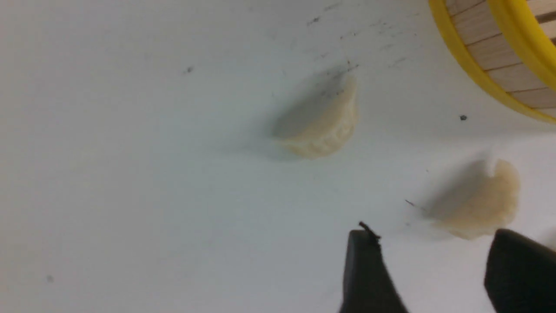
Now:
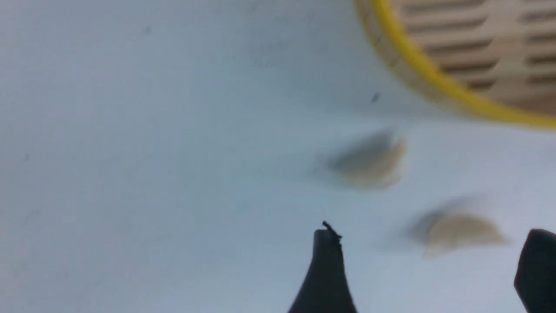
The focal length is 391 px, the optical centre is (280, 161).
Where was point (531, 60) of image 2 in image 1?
out of view
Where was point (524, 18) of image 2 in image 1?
out of view
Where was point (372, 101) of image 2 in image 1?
[461, 121]
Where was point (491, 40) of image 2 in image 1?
out of view
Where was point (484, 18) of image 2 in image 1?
out of view
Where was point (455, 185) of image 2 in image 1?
out of view
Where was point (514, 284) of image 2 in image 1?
on the gripper
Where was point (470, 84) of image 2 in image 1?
out of view
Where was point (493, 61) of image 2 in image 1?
out of view
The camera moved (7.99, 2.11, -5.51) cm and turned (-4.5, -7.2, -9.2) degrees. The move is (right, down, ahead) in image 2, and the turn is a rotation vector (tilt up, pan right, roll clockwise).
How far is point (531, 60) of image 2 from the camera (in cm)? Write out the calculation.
Match in image 1: out of view, so can't triangulate
Depth: about 24.4 cm
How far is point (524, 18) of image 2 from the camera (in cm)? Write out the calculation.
Match in image 1: out of view, so can't triangulate
Depth: about 24.2 cm
